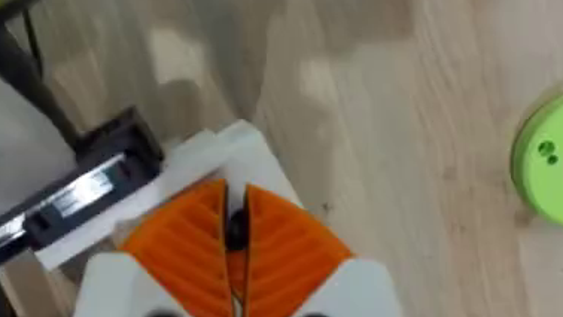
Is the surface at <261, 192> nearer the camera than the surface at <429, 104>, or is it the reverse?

surface at <261, 192>

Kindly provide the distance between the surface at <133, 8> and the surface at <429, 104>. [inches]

8

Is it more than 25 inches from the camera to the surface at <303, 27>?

No.

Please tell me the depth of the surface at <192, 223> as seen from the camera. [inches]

7

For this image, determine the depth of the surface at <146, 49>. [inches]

13

